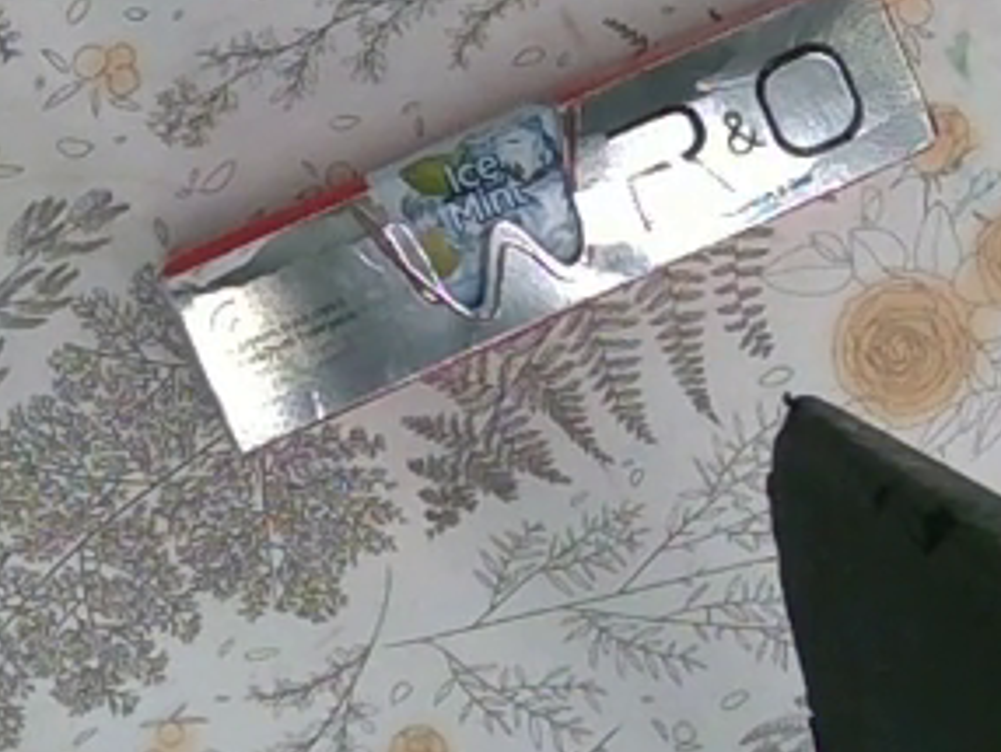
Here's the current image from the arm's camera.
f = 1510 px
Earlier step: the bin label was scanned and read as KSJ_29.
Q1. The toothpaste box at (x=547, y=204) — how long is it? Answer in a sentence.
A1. The actual length of the toothpaste box at (x=547, y=204) is close to 186 mm.

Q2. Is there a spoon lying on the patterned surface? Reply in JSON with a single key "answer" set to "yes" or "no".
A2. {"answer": "no"}

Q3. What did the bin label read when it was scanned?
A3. KSJ_29

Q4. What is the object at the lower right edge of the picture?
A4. It is a dark, pointed piece that looks like part of the gripper.

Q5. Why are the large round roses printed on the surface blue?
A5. They aren't blue; the large round roses are a pale orange.

